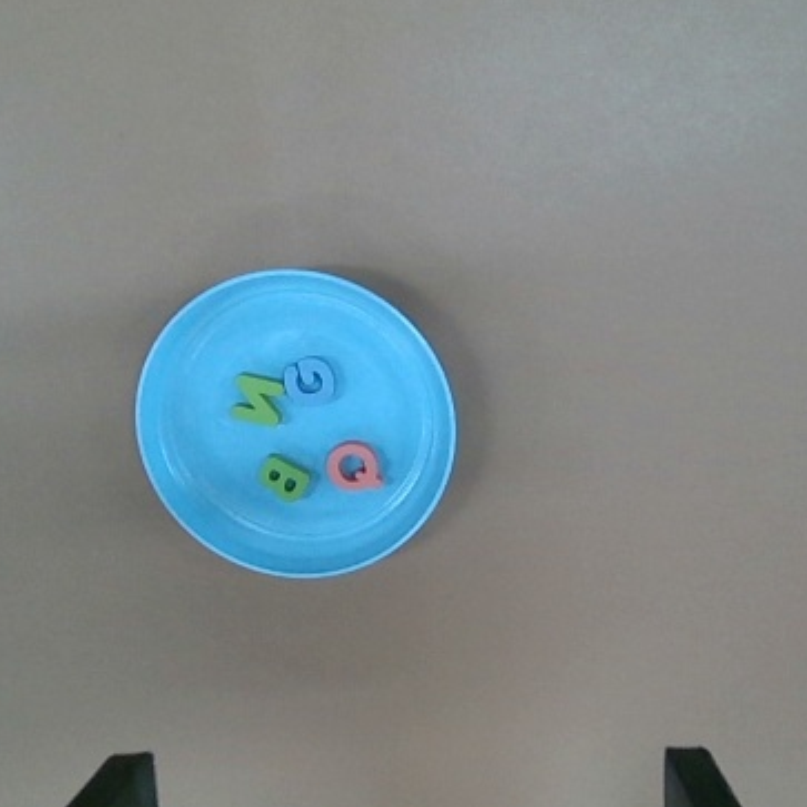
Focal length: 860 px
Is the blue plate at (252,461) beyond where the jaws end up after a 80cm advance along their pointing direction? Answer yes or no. No.
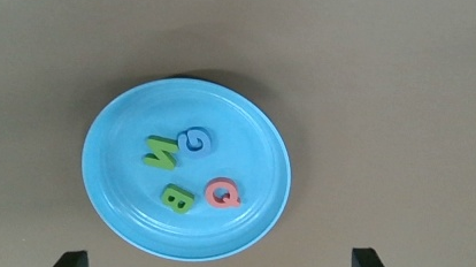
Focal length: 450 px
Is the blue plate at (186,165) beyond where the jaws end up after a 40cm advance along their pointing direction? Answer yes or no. No.
